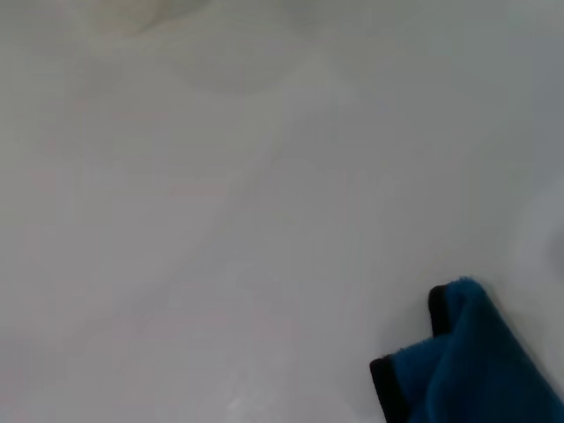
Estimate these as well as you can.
the spot at pixel [31, 30] depth beyond the rag at [476, 361] (inches): 3
the spot at pixel [406, 73] camera depth (inches): 10
distant one of the spot at pixel [453, 196], the spot at pixel [144, 96]: spot at pixel [144, 96]
the rag at [476, 361]–the spot at pixel [144, 96] distance (inches): 8
the spot at pixel [187, 85] range from camera (inches): 11
dist the spot at pixel [406, 73] to the spot at pixel [187, 85] (inches): 4
